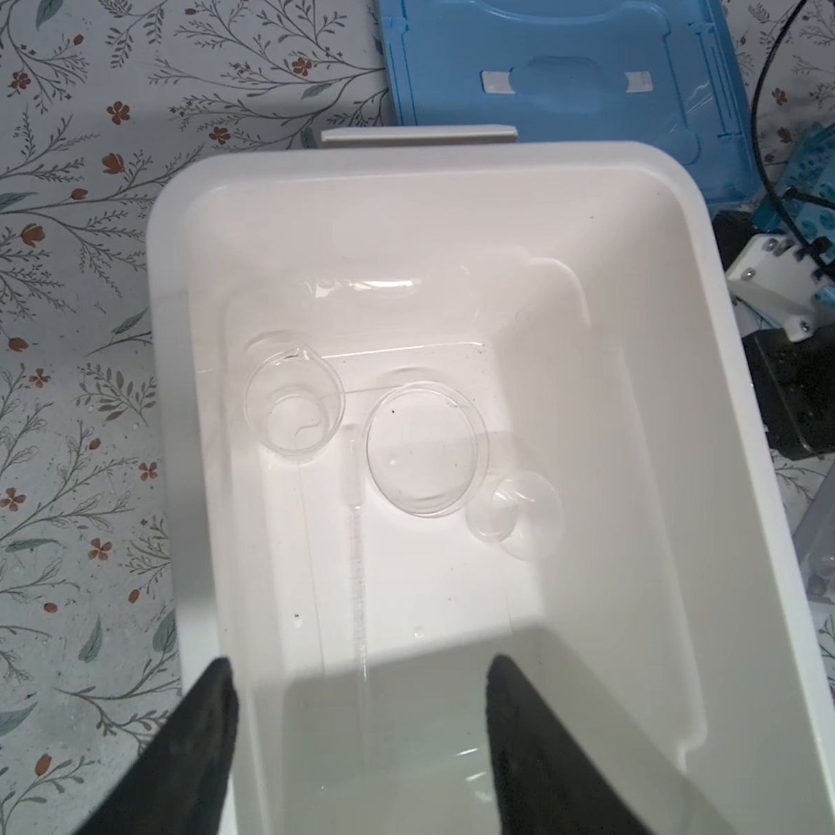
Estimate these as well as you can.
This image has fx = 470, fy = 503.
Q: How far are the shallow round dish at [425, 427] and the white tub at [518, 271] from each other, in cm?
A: 12.5cm
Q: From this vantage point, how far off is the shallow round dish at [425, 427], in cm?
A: 35.1cm
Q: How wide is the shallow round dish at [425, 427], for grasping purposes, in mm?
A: 93mm
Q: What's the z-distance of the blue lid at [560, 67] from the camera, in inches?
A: 16.4in
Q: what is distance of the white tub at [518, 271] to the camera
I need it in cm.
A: 27.1cm
